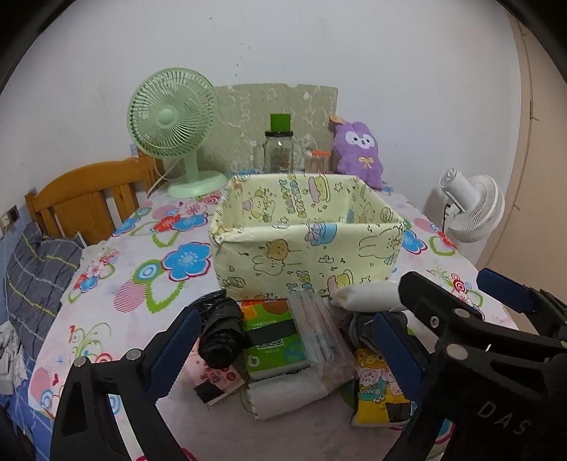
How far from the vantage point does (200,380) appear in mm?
157

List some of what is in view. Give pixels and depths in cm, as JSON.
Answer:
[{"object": "green tissue pack", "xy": [271, 339], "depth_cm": 18.3}, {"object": "yellow cartoon-print fabric bin", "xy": [305, 244], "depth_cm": 20.2}]

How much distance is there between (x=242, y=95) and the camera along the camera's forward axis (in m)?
0.522

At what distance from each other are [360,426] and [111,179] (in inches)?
35.61

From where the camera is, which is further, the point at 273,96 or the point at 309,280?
the point at 273,96

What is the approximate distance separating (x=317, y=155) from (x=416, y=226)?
0.319m

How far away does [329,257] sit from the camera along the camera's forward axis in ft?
0.708

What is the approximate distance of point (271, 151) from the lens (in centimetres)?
50.8

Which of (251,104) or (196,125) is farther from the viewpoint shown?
(251,104)

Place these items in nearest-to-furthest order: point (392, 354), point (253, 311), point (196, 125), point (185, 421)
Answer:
point (392, 354)
point (185, 421)
point (253, 311)
point (196, 125)

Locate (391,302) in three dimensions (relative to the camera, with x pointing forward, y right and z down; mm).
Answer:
(159, 86, 44)

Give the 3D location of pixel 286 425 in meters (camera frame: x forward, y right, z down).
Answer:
(0.135, 0.001, 0.146)

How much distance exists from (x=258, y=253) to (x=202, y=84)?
395 mm

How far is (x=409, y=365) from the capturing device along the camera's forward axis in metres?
0.065

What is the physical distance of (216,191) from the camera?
1.725 ft

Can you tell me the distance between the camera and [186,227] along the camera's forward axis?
383 mm

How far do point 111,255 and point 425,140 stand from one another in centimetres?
99.3

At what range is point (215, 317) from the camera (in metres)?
0.163
